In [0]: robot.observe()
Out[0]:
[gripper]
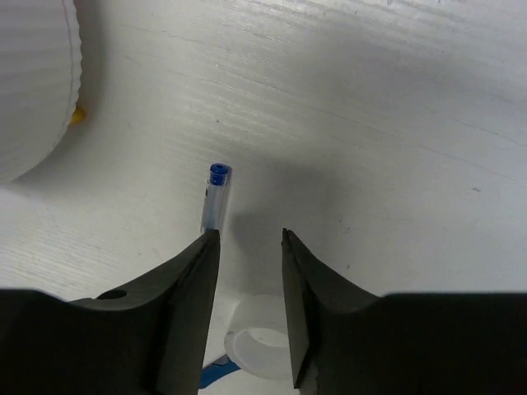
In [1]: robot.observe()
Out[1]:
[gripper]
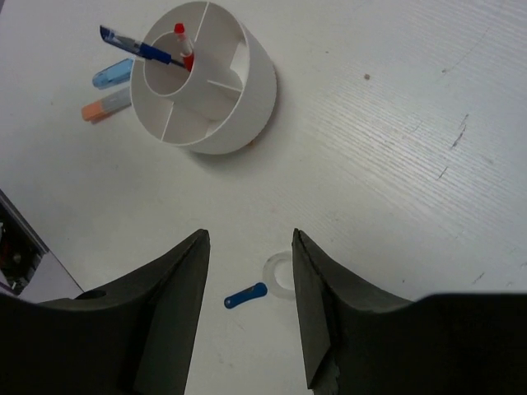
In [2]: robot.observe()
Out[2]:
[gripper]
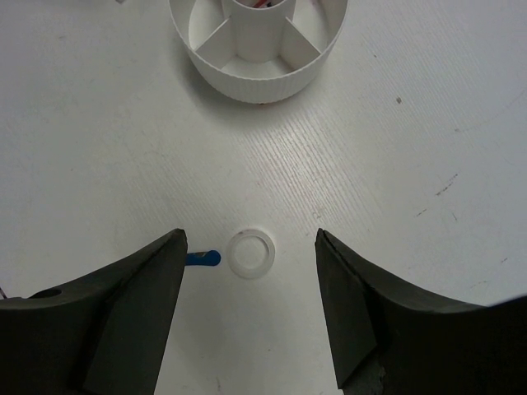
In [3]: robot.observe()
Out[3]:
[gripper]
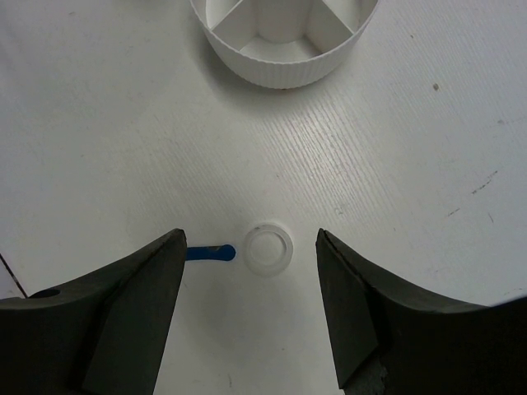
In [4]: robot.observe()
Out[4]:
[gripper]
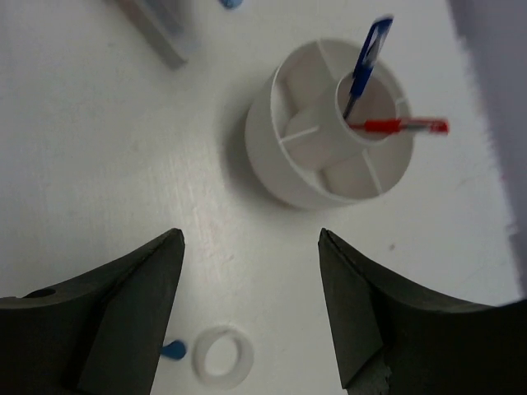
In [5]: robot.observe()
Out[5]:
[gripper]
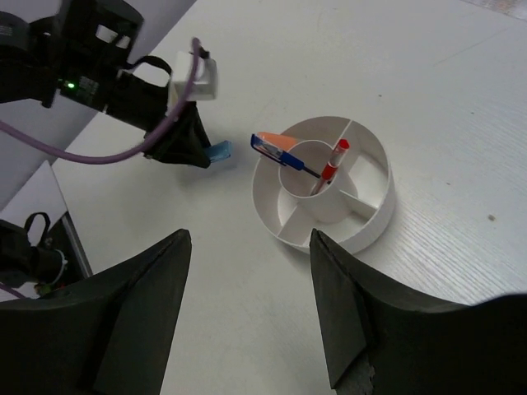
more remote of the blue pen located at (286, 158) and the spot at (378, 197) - The spot at (378, 197).
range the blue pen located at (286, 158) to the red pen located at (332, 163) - 52mm.
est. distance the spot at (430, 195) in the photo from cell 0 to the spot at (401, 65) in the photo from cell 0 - 58mm.
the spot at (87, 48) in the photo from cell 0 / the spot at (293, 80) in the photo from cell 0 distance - 92mm.
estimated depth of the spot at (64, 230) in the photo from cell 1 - 541mm.
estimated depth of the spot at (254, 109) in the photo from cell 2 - 353mm.
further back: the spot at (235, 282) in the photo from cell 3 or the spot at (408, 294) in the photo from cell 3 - The spot at (235, 282) in the photo from cell 3.
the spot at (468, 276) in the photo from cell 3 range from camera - 331mm.
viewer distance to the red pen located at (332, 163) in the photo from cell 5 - 290mm.
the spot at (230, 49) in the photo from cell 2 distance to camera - 305mm.
